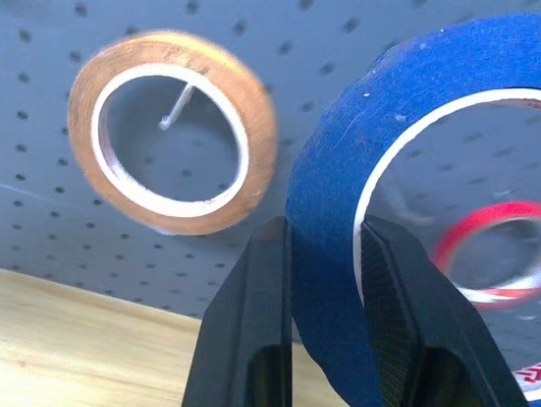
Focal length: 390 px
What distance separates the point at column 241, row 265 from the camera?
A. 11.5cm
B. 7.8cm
B
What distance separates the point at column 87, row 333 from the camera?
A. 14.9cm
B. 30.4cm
B
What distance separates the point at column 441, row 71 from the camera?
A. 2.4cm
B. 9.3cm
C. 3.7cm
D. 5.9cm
B
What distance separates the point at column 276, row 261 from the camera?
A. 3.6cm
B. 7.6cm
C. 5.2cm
B
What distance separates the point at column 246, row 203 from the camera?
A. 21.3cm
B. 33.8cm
A
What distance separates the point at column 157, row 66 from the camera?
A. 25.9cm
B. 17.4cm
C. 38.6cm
B
